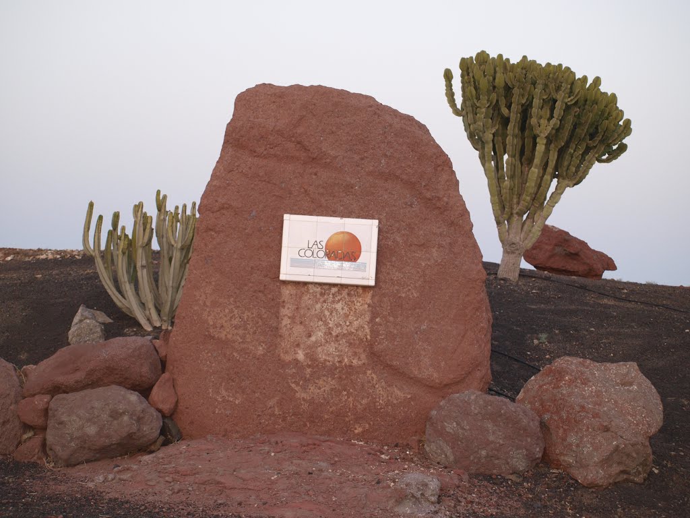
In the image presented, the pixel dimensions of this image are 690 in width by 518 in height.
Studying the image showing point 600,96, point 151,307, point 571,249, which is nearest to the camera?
point 151,307

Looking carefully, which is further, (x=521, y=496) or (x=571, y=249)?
(x=571, y=249)

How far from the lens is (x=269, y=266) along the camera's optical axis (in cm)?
555

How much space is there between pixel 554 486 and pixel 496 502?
0.59m

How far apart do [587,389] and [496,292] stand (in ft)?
16.9

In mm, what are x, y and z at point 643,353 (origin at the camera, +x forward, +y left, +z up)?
(8562, -3627, -1141)

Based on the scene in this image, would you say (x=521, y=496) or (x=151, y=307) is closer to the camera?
(x=521, y=496)

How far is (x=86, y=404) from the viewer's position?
5.16 metres

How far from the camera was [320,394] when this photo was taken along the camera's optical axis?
5520 millimetres

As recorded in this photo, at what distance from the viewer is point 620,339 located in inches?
350

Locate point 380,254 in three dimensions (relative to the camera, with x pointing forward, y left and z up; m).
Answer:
(5.58, -0.28, 0.03)

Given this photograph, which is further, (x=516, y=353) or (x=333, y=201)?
(x=516, y=353)

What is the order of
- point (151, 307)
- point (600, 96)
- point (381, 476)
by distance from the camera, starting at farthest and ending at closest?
point (600, 96) > point (151, 307) > point (381, 476)

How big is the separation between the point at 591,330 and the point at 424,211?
4.50 m

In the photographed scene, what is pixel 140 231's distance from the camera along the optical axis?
7738mm

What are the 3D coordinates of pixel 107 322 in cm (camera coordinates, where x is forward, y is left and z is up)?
(813, 274, -73)

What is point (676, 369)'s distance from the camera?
817 cm

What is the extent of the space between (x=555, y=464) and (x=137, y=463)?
10.0ft

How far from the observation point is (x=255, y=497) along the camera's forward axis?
445 centimetres

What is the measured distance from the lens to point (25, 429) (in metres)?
5.44

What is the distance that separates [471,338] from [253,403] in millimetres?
1787

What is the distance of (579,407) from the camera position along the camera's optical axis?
5238 mm

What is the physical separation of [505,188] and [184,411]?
22.2 feet
